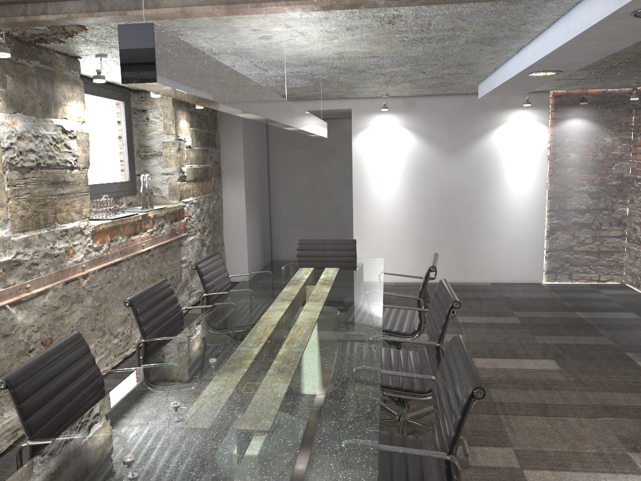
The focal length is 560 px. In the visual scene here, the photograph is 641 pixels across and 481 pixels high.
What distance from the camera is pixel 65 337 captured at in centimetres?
206

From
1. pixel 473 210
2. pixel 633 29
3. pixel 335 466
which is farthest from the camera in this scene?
pixel 473 210

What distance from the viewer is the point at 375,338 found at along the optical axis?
7.77 ft

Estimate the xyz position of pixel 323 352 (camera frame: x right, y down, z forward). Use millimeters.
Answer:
(11, 446, 2216)

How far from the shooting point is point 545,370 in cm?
381

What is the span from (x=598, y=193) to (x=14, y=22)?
14.4 feet

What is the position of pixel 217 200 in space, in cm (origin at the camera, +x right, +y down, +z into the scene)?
(-120, -46, 648)

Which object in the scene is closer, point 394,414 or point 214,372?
point 214,372

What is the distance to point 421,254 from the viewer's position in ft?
21.4

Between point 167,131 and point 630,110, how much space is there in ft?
12.8

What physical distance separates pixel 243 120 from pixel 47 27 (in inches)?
151

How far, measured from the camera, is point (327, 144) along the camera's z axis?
7.80 metres

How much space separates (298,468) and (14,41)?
2.78 metres

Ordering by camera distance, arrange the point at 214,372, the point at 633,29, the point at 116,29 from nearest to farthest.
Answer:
the point at 214,372
the point at 633,29
the point at 116,29

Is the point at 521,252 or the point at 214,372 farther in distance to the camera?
the point at 521,252

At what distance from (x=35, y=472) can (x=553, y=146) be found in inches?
229

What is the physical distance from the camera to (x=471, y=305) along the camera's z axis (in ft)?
18.1

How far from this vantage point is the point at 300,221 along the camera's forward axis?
26.3 ft

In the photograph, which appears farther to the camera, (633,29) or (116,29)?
(116,29)

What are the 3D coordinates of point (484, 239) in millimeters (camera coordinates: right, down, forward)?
(1887, -11, 6400)

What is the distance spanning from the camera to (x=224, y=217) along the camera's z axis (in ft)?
22.1

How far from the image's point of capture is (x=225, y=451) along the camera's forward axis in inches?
58.2

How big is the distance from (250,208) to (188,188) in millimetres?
1412
